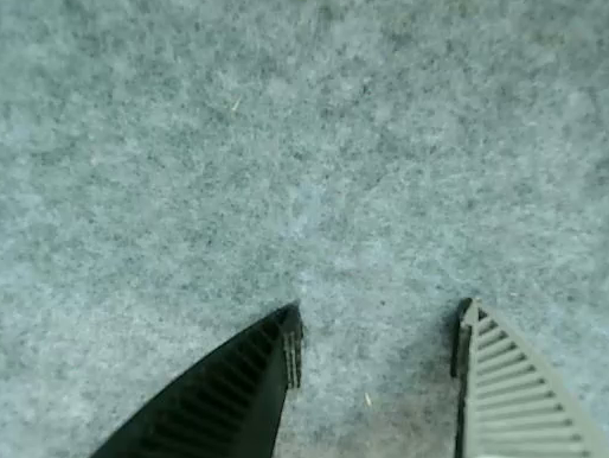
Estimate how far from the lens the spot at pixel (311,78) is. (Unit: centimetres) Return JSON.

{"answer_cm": 13.4}

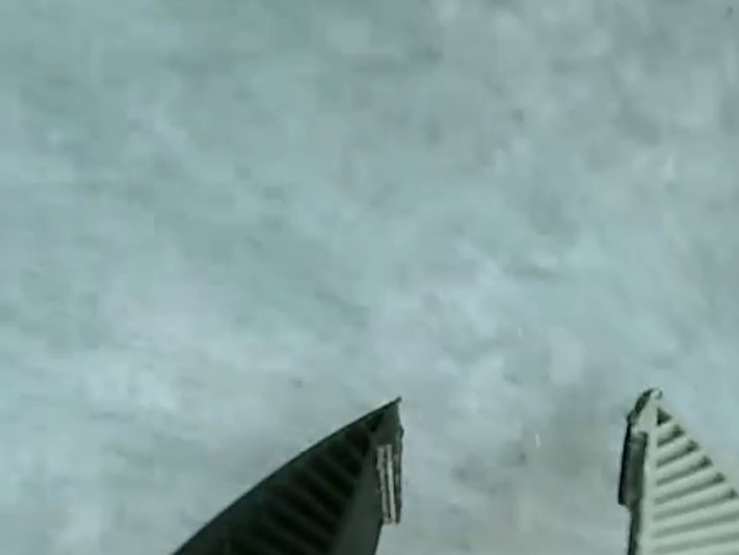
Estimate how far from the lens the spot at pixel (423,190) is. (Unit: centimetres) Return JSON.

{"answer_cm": 13.3}

